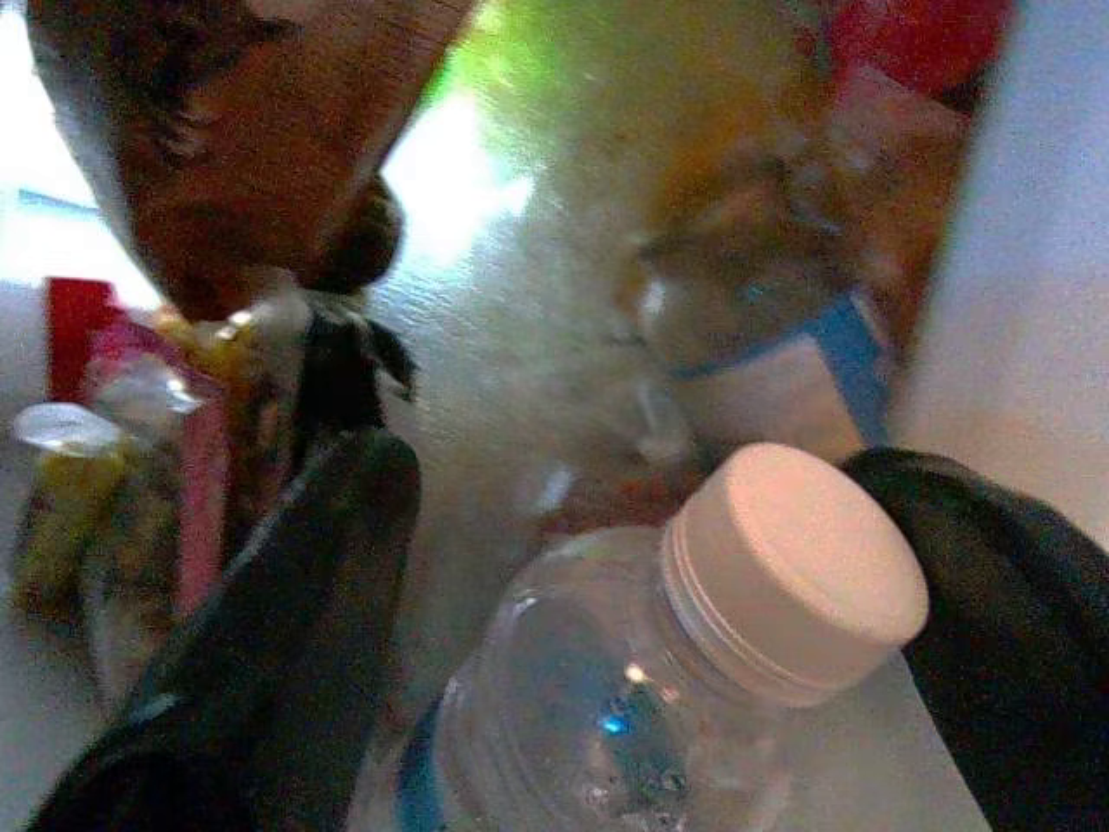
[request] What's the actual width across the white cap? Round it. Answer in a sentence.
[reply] The span of the white cap from edge to edge is 3cm.
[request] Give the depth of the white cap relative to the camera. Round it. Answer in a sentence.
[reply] The white cap is at a depth of 7cm.
